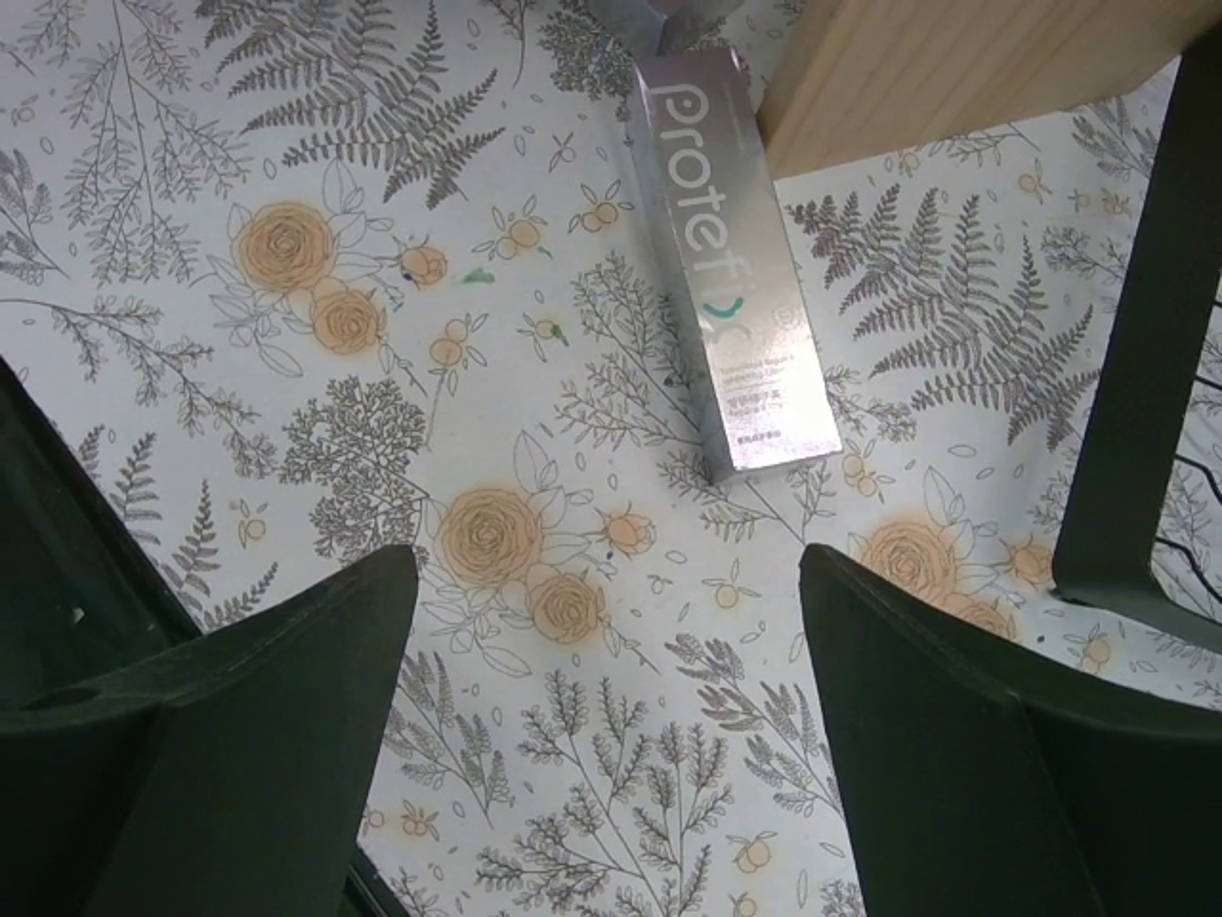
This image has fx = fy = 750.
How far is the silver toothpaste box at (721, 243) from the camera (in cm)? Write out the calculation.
Actual span ≈ 16.7 cm
Endpoints: (674, 55), (776, 465)
Span in the image = sqrt((776 - 674)^2 + (465 - 55)^2) = 422 px
Distance from the camera = focal length * actual span / span in the image = 750 * 16.7 / 422 = 29.7 cm
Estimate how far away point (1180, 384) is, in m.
0.257
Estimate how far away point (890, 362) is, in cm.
32.3
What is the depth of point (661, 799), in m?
0.289
